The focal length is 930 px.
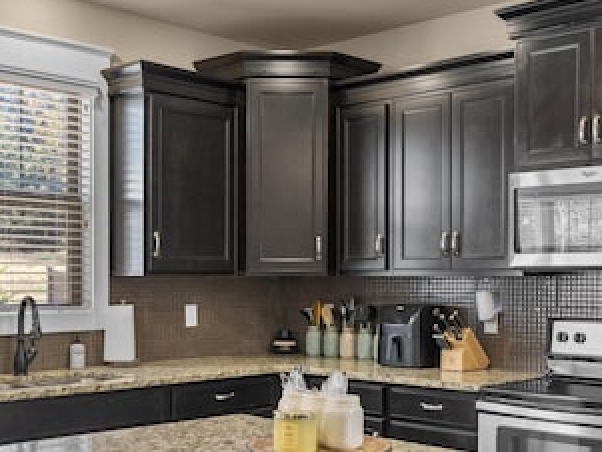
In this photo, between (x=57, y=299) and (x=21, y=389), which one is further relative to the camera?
(x=57, y=299)

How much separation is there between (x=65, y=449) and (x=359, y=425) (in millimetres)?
769

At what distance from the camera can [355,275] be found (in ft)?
15.6

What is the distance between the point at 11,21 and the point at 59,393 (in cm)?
176

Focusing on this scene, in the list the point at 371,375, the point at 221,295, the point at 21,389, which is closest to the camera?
the point at 21,389

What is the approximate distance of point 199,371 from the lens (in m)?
4.29

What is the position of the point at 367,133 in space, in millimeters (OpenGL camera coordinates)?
(334, 466, -4723)

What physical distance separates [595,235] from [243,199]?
6.06ft

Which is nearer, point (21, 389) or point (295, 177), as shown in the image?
point (21, 389)

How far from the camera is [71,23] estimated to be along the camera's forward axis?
4558 millimetres

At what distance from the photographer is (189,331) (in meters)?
4.97

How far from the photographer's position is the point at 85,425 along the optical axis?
377cm

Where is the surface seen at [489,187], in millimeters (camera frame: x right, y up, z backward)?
(855, 176, -4231)

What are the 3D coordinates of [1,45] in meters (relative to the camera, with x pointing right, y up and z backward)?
(-1.34, 0.81, -4.26)

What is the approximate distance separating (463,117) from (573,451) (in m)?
1.64

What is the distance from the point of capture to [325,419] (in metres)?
2.06

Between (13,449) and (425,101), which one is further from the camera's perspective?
(425,101)

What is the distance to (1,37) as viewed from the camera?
4.27m

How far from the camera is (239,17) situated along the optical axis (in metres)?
4.89

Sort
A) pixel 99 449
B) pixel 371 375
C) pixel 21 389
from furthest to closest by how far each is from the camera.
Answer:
pixel 371 375, pixel 21 389, pixel 99 449

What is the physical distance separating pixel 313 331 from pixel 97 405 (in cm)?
161

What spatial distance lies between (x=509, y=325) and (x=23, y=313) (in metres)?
2.26

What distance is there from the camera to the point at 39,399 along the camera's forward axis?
3.62 meters
